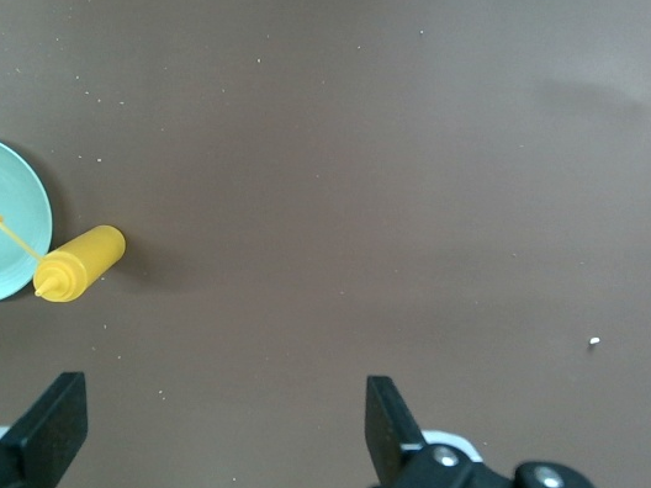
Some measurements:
how far is the hand from the yellow mustard bottle at the finger tips
Give it in centimeters. Use a full sentence. Measured from the fingertips, the yellow mustard bottle is 30.2 centimetres away.
